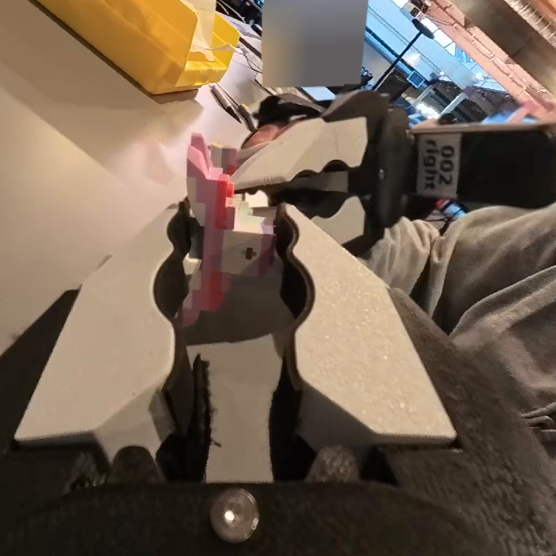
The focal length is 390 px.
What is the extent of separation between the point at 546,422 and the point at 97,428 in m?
0.238

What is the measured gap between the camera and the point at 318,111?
0.659 ft

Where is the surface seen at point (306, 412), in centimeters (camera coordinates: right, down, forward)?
(0.4, 2.4, 7.4)

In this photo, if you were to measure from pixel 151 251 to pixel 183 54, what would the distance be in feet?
1.283

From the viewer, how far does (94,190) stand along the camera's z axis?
9.58 inches

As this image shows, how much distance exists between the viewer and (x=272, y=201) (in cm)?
23.0

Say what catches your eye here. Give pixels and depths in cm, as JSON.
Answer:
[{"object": "lego model", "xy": [222, 237], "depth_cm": 12.5}]

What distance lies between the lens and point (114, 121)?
326 mm

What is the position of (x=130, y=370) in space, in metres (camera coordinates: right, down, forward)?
(-0.028, 0.017, 0.073)

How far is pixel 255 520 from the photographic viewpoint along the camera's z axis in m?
0.053

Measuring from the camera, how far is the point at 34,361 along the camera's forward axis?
2.84 inches

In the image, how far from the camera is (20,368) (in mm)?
71

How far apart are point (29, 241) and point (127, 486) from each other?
170mm

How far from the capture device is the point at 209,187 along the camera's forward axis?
118 mm
